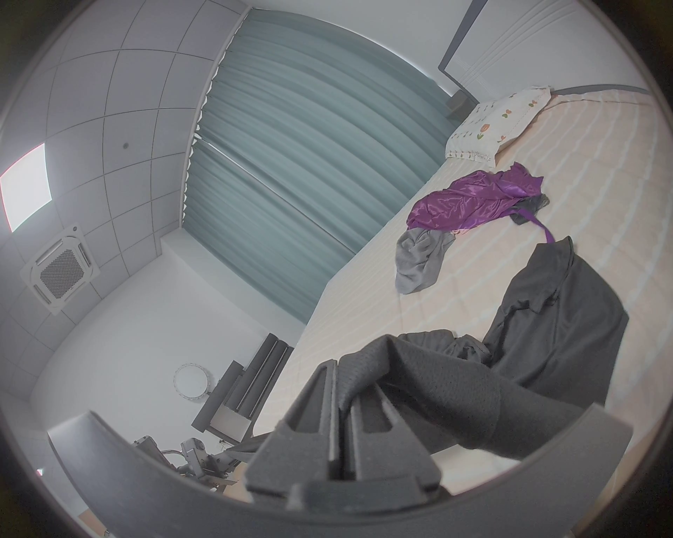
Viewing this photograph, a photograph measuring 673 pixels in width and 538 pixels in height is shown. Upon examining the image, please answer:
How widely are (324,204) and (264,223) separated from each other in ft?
2.664

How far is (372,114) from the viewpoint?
1.183 meters

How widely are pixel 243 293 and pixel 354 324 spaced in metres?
2.469

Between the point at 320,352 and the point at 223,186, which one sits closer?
the point at 320,352

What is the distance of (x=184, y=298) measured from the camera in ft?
7.498

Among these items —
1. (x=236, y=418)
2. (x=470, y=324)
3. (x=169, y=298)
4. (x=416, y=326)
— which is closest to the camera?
(x=470, y=324)

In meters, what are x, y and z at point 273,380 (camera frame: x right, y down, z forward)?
(-0.841, 1.496, 2.146)

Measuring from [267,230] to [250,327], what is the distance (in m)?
1.533

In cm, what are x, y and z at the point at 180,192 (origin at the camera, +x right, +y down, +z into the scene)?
(-233.6, -116.3, 208.0)

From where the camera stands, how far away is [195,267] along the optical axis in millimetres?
2380

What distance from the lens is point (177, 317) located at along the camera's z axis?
2.098 meters

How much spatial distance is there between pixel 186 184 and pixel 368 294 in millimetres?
2989

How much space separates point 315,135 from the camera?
1.387 meters

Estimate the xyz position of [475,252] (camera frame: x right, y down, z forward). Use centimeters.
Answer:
(33.6, -4.2, 37.0)

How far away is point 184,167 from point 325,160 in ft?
6.731

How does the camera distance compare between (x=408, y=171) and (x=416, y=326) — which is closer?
(x=416, y=326)

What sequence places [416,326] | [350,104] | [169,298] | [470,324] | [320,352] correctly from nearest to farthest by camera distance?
[470,324], [416,326], [320,352], [350,104], [169,298]

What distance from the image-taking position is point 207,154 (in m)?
1.714

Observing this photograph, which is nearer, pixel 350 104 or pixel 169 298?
pixel 350 104

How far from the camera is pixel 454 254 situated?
0.442 meters

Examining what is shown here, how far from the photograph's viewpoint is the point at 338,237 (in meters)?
1.904

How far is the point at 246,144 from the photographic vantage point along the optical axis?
155.7cm

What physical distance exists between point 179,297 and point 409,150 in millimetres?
3459
